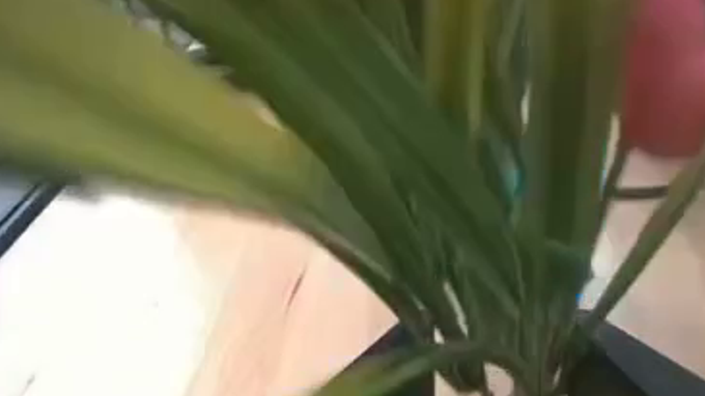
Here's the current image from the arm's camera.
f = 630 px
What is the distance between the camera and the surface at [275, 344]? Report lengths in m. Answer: About 0.353 m
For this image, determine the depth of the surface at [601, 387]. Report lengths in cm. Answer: About 8.2 cm
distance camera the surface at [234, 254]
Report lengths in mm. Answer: About 430 mm
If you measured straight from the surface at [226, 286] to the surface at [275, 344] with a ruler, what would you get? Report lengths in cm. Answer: About 6.6 cm
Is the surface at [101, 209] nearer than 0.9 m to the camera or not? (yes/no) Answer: Yes
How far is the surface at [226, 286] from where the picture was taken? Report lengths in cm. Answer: About 40.3 cm
